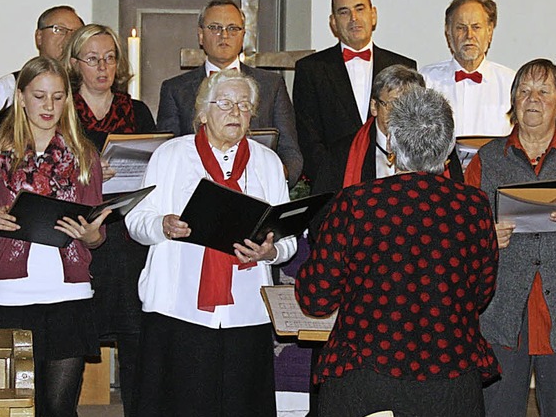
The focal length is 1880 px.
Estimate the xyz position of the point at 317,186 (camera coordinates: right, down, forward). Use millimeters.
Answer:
(149, -83, 7086)

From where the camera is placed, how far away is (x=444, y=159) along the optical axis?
5.10 metres

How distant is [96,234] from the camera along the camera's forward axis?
651cm

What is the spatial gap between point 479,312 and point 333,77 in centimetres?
331

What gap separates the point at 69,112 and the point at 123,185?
60 centimetres

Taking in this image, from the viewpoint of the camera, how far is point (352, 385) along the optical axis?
5022 millimetres

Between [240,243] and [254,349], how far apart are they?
54cm

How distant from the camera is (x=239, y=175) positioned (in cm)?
660

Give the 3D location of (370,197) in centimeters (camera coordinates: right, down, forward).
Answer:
(24, -3, 494)

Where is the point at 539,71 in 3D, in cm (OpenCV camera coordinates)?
(92, -48, 661)

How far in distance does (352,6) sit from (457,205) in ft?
12.2

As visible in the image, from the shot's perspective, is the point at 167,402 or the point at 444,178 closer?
the point at 444,178

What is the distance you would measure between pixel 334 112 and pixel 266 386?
2051 millimetres

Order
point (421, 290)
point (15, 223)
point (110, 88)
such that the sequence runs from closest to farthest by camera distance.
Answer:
point (421, 290) → point (15, 223) → point (110, 88)

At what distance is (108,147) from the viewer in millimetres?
6875

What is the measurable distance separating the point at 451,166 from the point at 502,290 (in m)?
0.56

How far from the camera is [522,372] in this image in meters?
6.58

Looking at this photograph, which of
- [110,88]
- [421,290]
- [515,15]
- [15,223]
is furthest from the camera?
[515,15]

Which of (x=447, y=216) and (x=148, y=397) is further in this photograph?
(x=148, y=397)

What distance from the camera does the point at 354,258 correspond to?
195 inches

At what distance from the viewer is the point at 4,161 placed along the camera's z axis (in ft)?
21.4

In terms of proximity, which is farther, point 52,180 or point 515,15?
point 515,15

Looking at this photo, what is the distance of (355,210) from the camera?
16.2 feet
